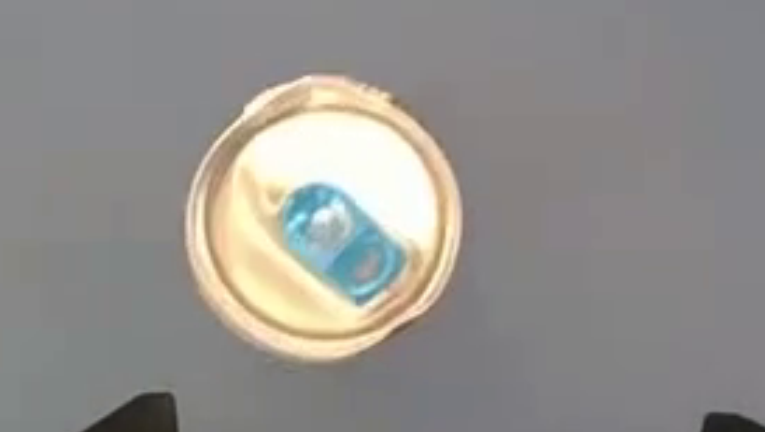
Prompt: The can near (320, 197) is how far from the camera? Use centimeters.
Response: 16.8 cm

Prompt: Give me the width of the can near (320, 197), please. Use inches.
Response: 2.0 in

